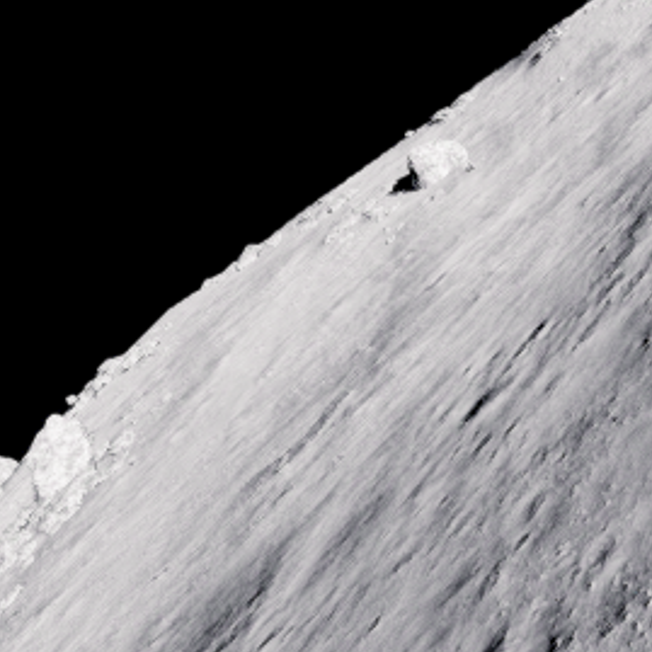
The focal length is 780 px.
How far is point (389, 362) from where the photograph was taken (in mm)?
25143

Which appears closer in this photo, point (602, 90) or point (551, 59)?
point (602, 90)

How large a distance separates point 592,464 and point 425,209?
27.9m

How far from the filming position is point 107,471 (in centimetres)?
3795

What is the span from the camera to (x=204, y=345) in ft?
144

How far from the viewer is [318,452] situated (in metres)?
23.4

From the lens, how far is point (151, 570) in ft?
86.0

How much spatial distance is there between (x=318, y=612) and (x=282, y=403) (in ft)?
49.9

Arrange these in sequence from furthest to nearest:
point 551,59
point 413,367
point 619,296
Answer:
point 551,59, point 413,367, point 619,296

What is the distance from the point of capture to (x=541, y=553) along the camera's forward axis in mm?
10611

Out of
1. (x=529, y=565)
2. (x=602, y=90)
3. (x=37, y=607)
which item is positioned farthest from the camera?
(x=602, y=90)

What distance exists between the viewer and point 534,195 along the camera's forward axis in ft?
93.0

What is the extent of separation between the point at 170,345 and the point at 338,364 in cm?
2128

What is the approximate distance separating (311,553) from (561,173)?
1709 cm

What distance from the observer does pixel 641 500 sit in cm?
964

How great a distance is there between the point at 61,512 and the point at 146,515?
29.5 feet

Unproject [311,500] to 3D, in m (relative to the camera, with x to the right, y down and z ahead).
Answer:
(-0.24, 4.10, 20.76)

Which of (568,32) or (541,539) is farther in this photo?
(568,32)

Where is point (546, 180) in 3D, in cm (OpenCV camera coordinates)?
(851, -562, 2866)

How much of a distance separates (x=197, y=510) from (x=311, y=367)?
6605 millimetres

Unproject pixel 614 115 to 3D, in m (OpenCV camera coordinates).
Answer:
(11.56, -8.41, 29.02)

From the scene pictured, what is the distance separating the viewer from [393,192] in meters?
44.3

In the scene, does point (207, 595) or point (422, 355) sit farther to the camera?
point (422, 355)
